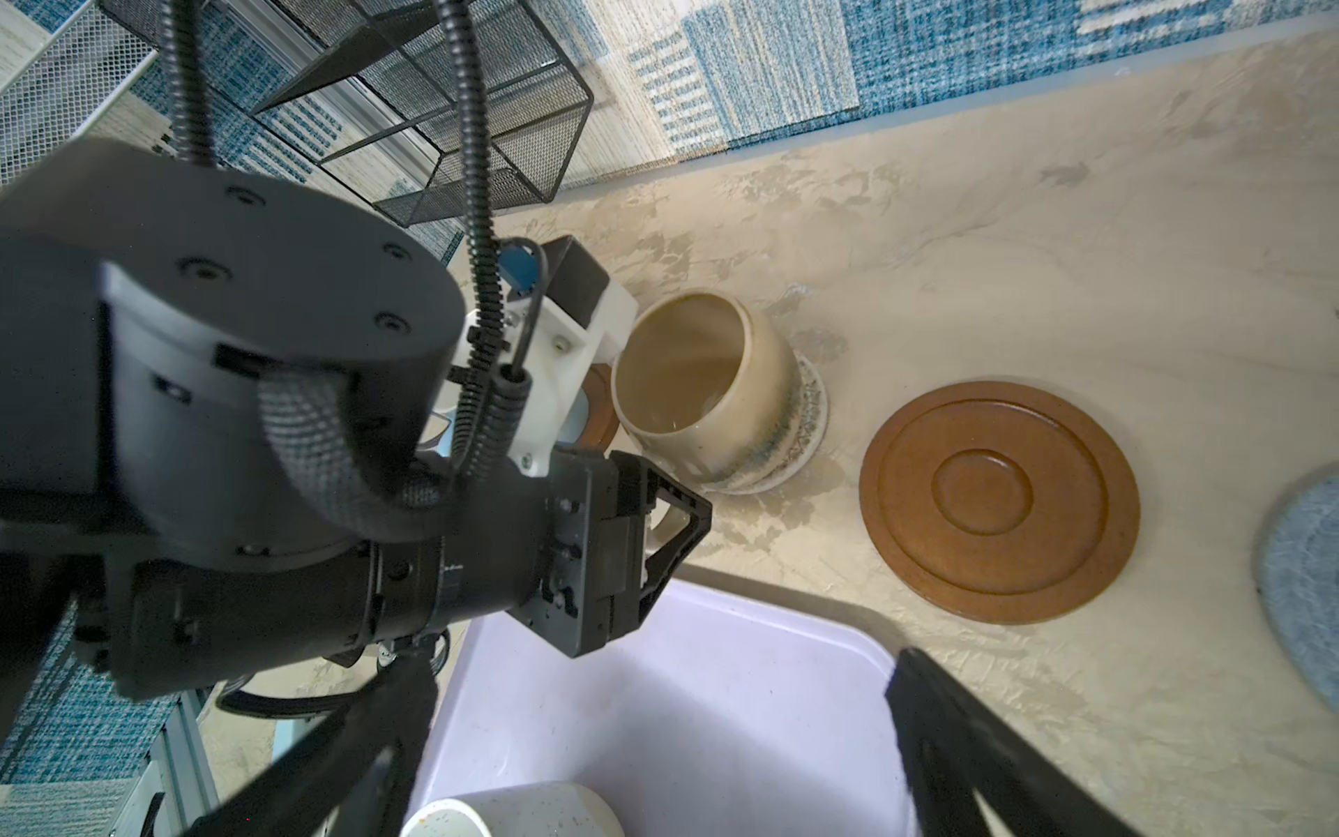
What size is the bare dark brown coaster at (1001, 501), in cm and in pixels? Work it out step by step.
Real size ≈ 10.8 cm
Edges: (999, 382), (999, 623)
Size in the image = 623 - 382 = 241 px
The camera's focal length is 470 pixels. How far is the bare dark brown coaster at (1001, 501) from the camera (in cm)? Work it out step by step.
Depth = focal length · real size / size in the image = 470 · 10.8 / 241 = 21.1 cm
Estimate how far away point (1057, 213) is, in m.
0.269
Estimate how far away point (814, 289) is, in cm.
33.8
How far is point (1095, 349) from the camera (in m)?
0.233
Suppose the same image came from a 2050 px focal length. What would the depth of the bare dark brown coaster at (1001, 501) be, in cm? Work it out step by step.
Depth = focal length · real size / size in the image = 2050 · 10.8 / 241 = 91.9 cm
